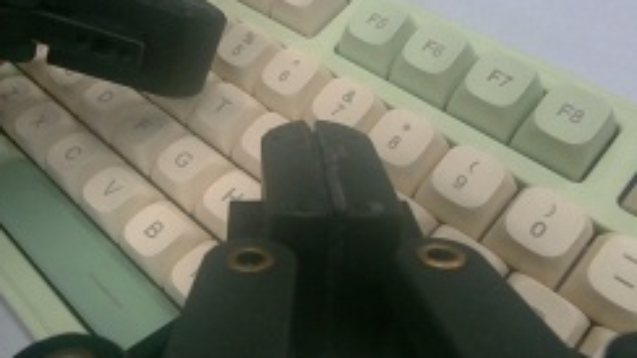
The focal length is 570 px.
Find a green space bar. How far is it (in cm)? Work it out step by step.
Position in the image: (118, 304)
Edges: (46, 278), (97, 230)
Span in pixels = sqrt((97 - 46)^2 + (278 - 230)^2) = 70 px
Actual span: about 1.8 cm
Depth = focal length * actual span / span in pixels = 570 * 1.8 / 70 = 14.7 cm
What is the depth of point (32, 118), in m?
0.172
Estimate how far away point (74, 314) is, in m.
0.142
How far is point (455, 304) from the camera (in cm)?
6.3
